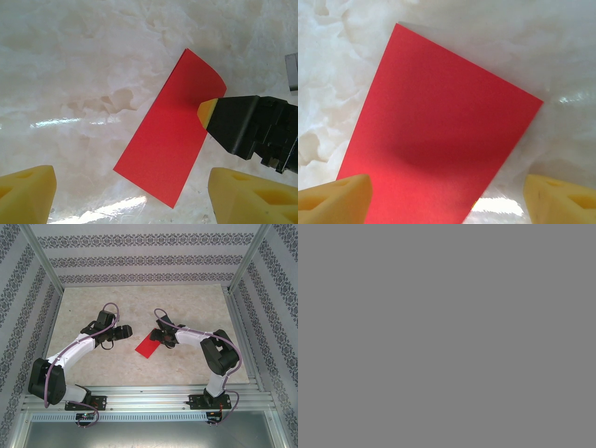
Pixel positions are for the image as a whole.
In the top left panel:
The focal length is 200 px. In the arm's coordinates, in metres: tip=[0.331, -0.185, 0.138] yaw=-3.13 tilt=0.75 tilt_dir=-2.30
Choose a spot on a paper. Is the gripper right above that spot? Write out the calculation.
Paper: pixel (175, 132)
Going straight down, the gripper lands at: (65, 145)
Gap right in the picture: about 0.140 m
Gap up in the picture: about 0.009 m
Picture right, in the arm's axes = (cos(yaw), sin(yaw)) = (cos(-3.13), sin(-3.13)) = (-1.000, -0.012)
Picture up, in the arm's axes = (-sin(yaw), cos(yaw)) = (0.012, -1.000)
Move = gap right * picture right + gap up * picture up = 0.140 * (-1.000, -0.012) + 0.009 * (0.012, -1.000) = (-0.140, -0.011) m
Goal = tip + move = (0.331, -0.185) + (-0.140, -0.011) = (0.191, -0.196) m
Distance to move = sqrt((-0.140)^2 + (-0.011)^2) = 0.140 m
Lined up (within 0.02 m)? 0.140 >= 0.02, so no
